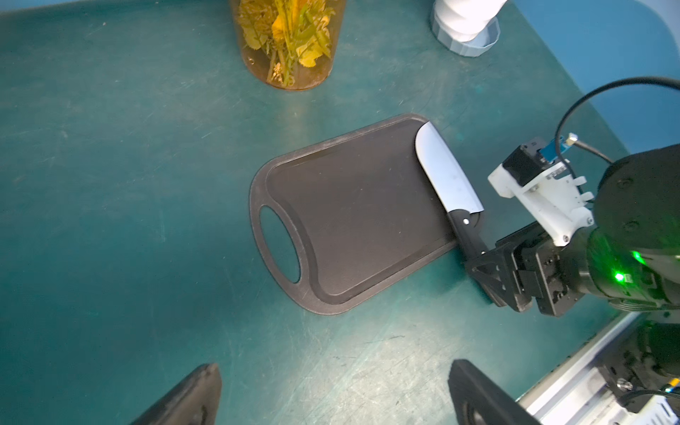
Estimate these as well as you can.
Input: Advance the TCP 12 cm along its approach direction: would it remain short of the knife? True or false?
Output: True.
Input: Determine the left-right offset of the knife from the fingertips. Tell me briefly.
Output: Approximately 17.3 cm to the right.
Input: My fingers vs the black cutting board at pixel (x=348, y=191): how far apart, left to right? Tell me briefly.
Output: For the black cutting board: 1.6 cm to the right.
